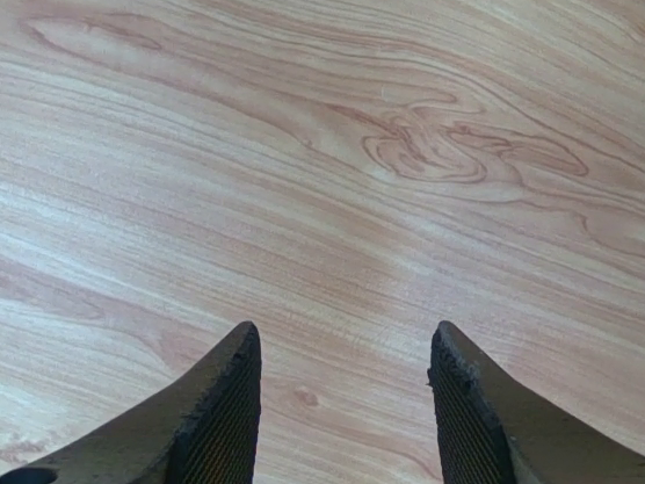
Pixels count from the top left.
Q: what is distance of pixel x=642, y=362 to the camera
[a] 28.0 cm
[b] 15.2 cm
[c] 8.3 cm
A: [a]
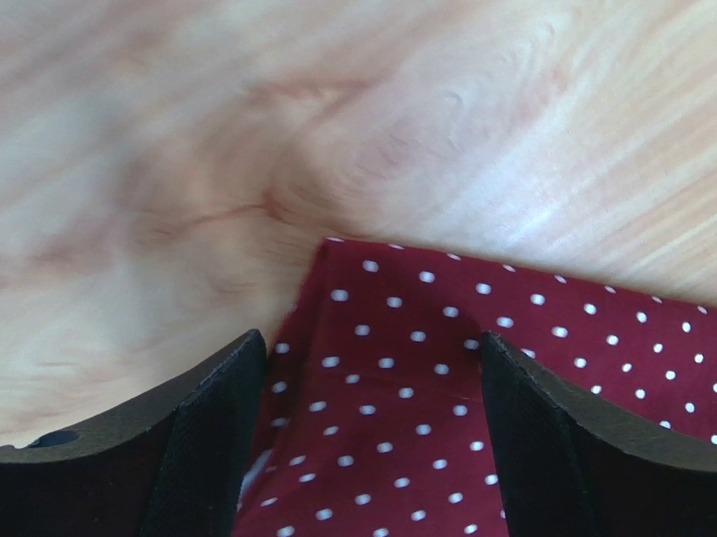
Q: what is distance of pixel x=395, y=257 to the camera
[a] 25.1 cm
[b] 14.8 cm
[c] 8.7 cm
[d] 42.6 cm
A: [b]
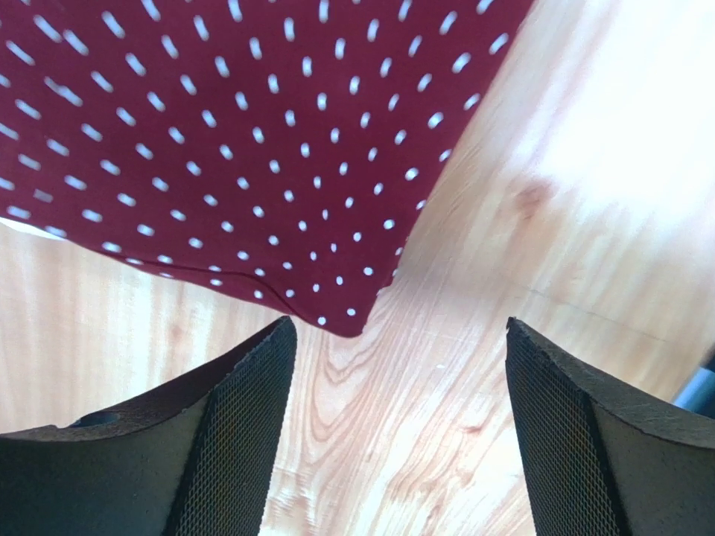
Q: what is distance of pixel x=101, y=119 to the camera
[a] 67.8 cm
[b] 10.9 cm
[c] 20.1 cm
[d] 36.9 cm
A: [c]
